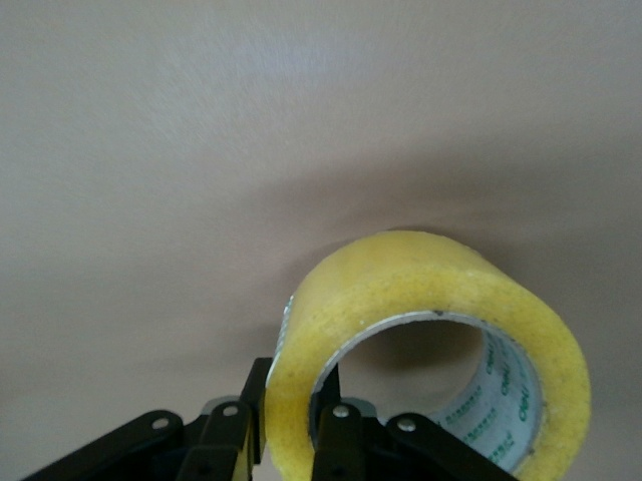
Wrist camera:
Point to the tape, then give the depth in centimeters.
(432, 300), 12.1 centimetres
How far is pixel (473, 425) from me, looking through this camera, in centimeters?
16.6
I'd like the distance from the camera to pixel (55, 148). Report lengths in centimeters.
19.5
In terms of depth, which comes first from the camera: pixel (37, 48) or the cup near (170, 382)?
cup not found
